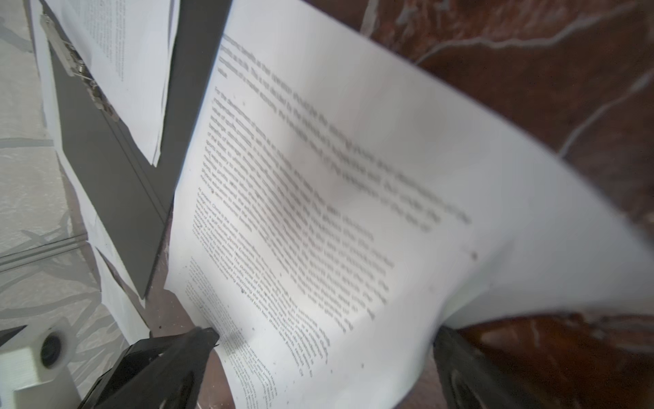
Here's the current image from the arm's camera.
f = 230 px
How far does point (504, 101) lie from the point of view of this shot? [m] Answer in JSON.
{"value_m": 0.064}
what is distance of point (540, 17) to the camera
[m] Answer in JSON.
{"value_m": 0.056}
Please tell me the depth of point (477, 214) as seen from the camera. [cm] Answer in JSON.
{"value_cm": 7.4}
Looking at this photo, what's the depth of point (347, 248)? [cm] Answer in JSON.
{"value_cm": 11.0}
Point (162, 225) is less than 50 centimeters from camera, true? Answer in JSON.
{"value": true}
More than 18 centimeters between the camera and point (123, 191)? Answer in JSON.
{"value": true}
